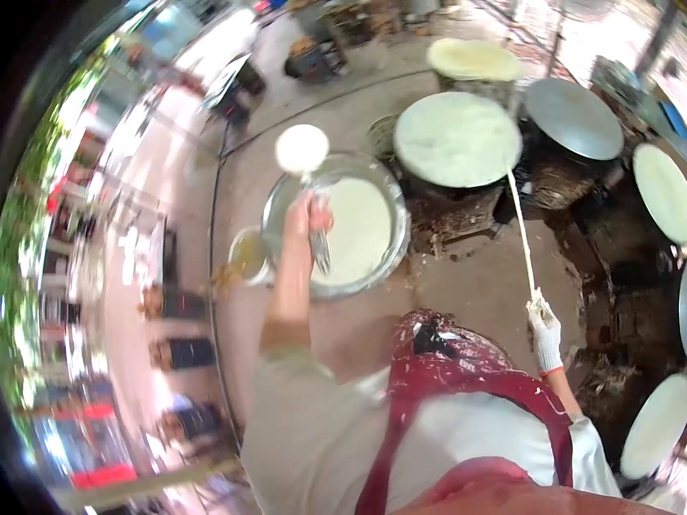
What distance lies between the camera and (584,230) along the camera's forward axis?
87.0 centimetres

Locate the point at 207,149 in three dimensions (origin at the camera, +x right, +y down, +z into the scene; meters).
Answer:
(-1.423, -1.099, 2.286)

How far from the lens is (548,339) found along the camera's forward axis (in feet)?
1.222

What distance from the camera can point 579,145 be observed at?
55.3 cm

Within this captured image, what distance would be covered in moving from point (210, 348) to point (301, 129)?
1778 millimetres

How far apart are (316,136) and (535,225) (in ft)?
4.482

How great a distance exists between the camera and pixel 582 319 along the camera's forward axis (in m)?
0.992

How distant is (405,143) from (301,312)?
560 mm

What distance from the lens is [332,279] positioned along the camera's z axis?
910 millimetres

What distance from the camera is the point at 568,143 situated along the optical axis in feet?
1.855

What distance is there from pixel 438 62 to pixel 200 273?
2175mm

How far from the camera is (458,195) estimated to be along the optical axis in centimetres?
69.4

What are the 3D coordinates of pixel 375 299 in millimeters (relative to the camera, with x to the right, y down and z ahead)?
(174, 233, 1440)

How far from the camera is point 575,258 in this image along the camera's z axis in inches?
41.29

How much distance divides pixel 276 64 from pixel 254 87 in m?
0.307

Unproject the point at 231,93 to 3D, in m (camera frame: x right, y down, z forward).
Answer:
(-1.370, -1.869, 2.423)

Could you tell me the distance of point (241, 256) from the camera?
112.7cm

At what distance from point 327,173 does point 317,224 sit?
612 mm
